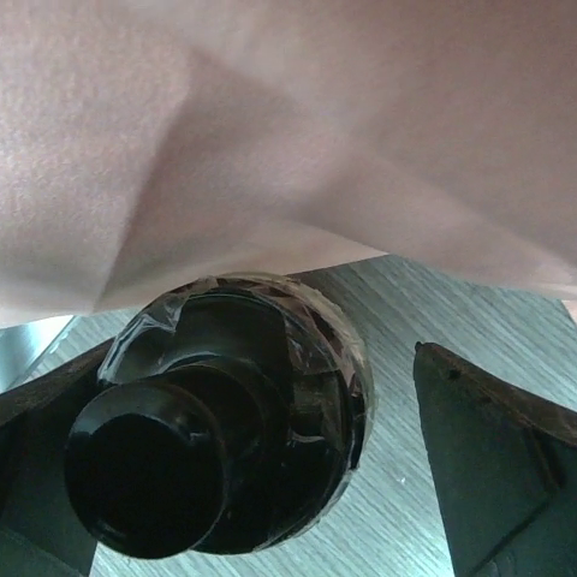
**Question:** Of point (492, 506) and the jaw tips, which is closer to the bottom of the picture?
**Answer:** Point (492, 506)

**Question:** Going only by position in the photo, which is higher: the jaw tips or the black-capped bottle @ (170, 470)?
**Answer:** The jaw tips

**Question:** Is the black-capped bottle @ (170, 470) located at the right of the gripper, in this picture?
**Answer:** No

